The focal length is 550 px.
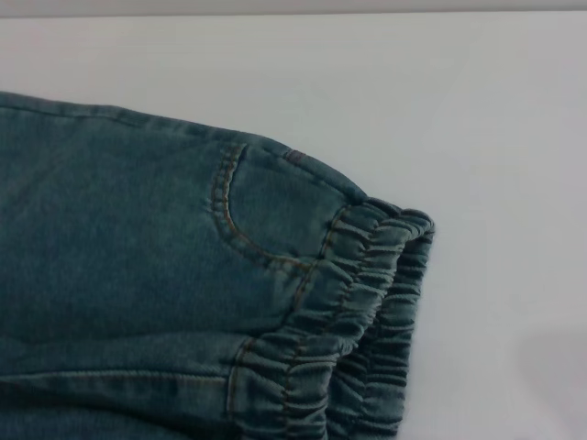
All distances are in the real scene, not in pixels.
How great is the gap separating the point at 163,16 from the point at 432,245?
295 millimetres

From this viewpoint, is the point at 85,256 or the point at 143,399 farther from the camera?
the point at 85,256

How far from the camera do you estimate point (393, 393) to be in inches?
10.18

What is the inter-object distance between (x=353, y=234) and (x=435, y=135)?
10.3cm

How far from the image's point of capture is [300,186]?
0.33 meters

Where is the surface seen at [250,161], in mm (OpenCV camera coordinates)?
(-30, -37, 345)

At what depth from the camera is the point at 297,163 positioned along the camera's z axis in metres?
0.34

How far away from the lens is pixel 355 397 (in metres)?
0.26

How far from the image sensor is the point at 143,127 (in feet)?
1.24

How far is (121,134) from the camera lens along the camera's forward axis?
37.8cm

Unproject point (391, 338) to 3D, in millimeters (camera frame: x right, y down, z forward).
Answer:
(46, 58, 277)

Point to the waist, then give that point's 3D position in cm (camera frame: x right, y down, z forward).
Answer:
(367, 302), at (3.4, 4.0, 27.3)

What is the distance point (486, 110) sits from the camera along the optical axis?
0.36m

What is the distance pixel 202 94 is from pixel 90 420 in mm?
230

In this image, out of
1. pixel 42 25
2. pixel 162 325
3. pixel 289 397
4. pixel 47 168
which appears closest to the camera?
pixel 289 397

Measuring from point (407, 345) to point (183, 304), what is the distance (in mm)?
121

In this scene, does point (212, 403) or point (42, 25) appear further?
point (42, 25)

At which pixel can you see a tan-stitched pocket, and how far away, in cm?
[243, 220], 32.5 cm

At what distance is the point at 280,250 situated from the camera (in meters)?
0.31
